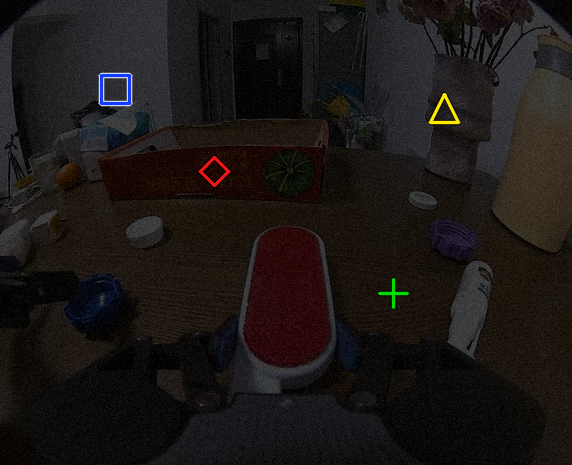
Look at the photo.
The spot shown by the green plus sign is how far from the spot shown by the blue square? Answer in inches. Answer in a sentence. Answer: The distance is about 128.2 in.
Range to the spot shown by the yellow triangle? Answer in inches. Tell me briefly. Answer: About 13.8 in from the camera.
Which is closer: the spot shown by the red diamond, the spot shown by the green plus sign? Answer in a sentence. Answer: The spot shown by the green plus sign is the nearer one.
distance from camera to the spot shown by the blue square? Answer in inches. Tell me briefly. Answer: Roughly 79.2 in.
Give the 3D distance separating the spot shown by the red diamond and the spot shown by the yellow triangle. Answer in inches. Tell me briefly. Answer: Estimated: 15.7 in.
